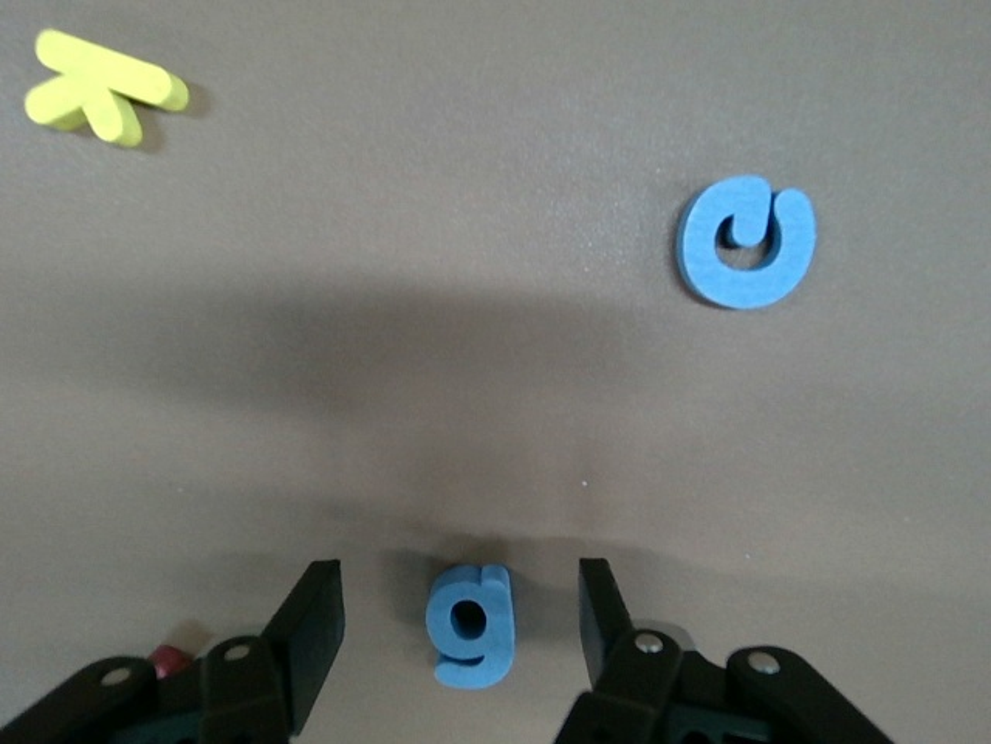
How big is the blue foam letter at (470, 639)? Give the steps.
Physical size: about 3.4 cm
Edge pixels: (470, 566), (470, 688)
Size in the image = 688 - 566 = 122 px
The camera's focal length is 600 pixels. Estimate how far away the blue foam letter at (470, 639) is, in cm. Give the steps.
Distance from the camera = focal length * physical size / size in the image = 600 * 3.4 / 122 = 16.7 cm
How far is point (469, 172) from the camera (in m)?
0.149
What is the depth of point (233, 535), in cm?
16.8
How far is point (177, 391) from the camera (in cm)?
16.2
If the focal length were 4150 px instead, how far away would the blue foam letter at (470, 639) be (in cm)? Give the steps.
Distance from the camera = focal length * physical size / size in the image = 4150 * 3.4 / 122 = 115.7 cm
